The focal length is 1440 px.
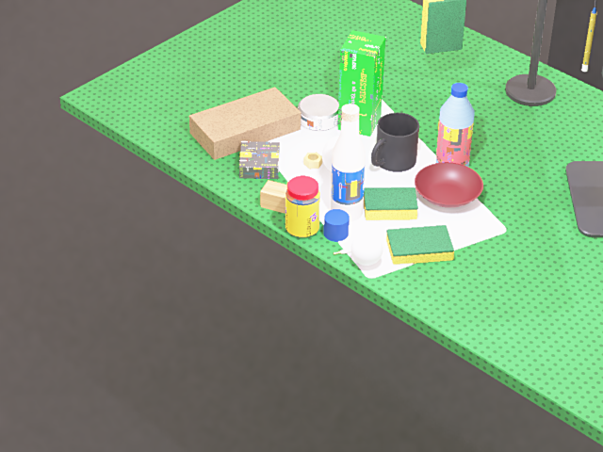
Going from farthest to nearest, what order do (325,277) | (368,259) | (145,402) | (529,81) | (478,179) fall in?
(325,277)
(145,402)
(529,81)
(478,179)
(368,259)

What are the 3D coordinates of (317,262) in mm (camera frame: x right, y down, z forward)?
(28, 65, 2576)

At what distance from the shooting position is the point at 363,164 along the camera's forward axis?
2.571 meters

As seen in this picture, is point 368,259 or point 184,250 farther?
point 184,250

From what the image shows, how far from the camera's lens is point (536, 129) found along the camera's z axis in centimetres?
286.5

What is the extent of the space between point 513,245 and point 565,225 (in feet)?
0.380

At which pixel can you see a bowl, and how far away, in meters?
(448, 185), 2.719 meters

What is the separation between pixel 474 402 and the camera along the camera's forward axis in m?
3.403

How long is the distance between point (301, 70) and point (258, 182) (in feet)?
1.274

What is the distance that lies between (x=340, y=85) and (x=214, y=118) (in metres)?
0.254

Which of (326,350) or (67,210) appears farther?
(67,210)

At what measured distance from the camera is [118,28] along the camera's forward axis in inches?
182.68

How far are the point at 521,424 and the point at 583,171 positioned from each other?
2.719 ft

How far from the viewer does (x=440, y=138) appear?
2.720 m

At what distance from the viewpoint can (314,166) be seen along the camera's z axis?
2754 mm

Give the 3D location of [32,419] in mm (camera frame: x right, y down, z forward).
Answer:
(-623, 449, 3347)

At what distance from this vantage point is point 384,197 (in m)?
2.646

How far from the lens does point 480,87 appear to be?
9.766 feet
